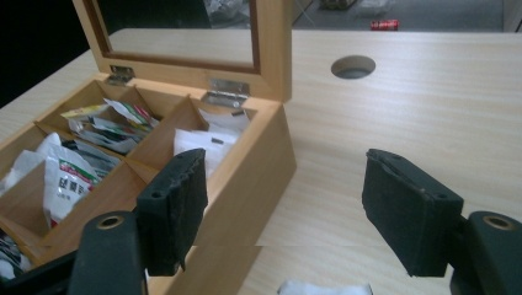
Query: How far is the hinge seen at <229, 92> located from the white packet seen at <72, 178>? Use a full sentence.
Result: The hinge seen at <229, 92> and the white packet seen at <72, 178> sit about 0.130 m from each other.
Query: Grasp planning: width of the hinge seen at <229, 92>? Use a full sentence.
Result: The hinge seen at <229, 92> measures 0.019 m across.
